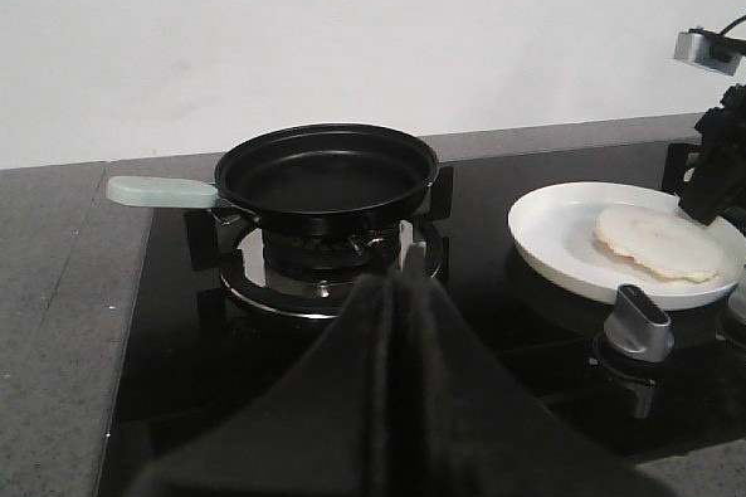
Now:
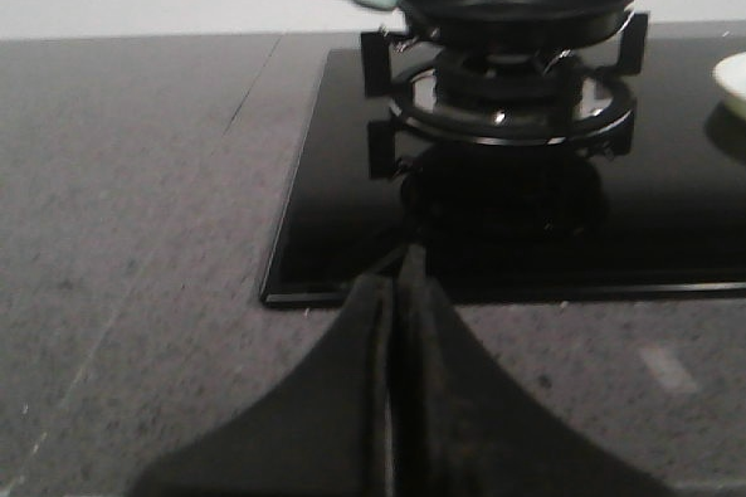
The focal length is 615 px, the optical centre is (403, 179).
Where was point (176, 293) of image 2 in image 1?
out of view
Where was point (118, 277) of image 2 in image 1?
out of view
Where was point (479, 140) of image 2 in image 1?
[304, 315]
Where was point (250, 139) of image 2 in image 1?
[70, 330]
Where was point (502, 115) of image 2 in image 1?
[325, 285]
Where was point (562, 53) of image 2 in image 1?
[374, 231]
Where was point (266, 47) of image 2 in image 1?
[88, 185]
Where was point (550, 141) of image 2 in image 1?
hidden
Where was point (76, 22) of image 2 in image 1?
out of view
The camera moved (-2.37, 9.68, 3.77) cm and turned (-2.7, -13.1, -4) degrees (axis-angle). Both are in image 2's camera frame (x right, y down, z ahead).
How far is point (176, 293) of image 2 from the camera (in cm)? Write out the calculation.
In image 1: out of view, so can't triangulate
Depth by eye: about 27.2 cm
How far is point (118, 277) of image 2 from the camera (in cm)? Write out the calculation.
In image 1: out of view, so can't triangulate
Depth by eye: about 28.5 cm
